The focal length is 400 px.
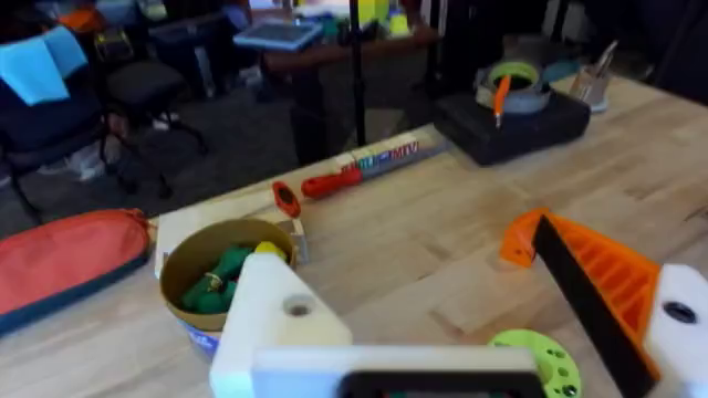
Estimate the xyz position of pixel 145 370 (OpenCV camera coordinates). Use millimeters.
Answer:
(-224, 183, 440)

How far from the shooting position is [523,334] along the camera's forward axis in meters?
0.424

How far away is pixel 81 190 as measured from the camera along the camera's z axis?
2349 millimetres

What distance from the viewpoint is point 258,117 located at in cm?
283.2

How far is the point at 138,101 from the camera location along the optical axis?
2.146 meters

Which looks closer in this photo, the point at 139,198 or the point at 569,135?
the point at 569,135

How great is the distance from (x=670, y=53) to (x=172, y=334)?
164.8 cm

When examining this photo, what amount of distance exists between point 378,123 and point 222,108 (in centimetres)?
133.7

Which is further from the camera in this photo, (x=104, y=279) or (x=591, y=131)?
(x=591, y=131)

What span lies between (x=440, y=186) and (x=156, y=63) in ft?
7.668

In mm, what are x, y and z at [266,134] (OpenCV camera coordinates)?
(-558, -453, 2649)

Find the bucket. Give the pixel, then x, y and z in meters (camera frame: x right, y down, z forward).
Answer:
[189, 290], at (-0.177, 0.095, 0.442)

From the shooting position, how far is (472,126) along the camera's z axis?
688mm

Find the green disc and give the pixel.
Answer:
(543, 359)

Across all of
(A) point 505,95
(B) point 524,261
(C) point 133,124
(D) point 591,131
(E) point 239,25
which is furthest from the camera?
(E) point 239,25

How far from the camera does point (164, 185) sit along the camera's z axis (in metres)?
2.256

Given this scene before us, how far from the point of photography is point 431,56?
9.111 feet

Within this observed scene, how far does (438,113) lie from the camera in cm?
77.1

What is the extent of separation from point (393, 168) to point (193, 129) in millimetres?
2149
